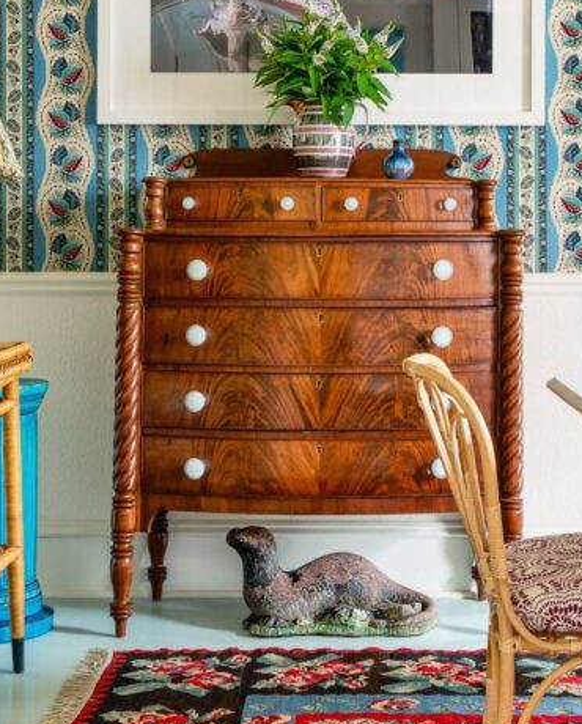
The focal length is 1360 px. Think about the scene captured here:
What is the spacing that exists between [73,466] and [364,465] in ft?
3.62

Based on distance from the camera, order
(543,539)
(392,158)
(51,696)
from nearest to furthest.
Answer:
(543,539), (51,696), (392,158)

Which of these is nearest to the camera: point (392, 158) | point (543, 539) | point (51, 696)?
point (543, 539)

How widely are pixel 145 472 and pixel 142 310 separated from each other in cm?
47

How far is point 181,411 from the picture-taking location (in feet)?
12.9

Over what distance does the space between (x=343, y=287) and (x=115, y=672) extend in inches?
48.5

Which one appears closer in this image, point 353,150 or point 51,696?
point 51,696

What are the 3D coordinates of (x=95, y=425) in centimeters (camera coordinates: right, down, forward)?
(-64, 21, 449)

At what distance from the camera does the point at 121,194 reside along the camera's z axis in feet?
14.5

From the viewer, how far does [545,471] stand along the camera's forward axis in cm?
443

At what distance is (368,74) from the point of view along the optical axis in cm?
411

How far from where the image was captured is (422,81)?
435 centimetres

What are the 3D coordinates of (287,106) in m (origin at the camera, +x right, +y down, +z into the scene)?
(-0.01, -0.81, 4.34)

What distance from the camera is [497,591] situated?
7.47 feet

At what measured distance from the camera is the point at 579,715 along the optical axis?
122 inches

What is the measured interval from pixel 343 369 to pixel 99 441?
3.28ft

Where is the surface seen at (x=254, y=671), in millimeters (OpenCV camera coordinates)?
(-93, 792, 3519)

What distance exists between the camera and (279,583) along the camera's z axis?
3.94 metres

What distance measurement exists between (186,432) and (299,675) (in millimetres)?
816

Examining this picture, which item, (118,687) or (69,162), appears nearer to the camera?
(118,687)

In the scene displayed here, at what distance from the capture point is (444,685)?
3.37 m

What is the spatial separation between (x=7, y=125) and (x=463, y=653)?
2.21m

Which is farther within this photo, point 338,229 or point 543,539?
point 338,229
